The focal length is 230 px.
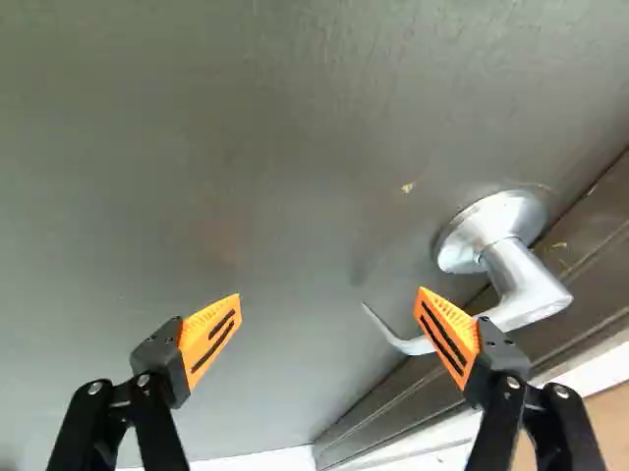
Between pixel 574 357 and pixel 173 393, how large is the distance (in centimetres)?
29.0

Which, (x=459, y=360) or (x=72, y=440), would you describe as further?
(x=459, y=360)

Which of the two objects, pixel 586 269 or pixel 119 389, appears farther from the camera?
pixel 586 269

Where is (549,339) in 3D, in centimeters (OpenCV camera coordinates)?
(20.2, 8.3, 20.1)

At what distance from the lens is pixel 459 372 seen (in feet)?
0.410

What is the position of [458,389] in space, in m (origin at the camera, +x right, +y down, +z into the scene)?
(0.169, 0.179, 0.286)

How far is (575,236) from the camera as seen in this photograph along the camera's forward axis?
0.618 feet

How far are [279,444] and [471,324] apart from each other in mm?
866

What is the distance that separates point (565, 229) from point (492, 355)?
16.4cm

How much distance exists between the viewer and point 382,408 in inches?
17.17

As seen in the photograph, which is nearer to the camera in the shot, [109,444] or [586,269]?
[109,444]

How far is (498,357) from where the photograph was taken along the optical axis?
0.108 meters

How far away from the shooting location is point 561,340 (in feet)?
0.634

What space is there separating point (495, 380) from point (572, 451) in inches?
1.31

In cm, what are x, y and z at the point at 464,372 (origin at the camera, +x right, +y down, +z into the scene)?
(7.4, 6.6, 12.0)

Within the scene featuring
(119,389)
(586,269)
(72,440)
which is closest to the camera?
(72,440)

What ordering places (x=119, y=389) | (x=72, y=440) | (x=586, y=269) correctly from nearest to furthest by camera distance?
1. (x=72, y=440)
2. (x=119, y=389)
3. (x=586, y=269)

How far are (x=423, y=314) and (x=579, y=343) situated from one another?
0.137 m

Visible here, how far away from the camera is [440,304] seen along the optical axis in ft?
0.507

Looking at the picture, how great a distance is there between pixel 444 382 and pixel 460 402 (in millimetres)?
27

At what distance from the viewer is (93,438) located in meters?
0.082

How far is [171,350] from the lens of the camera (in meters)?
0.113

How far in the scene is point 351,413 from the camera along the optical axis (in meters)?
0.564
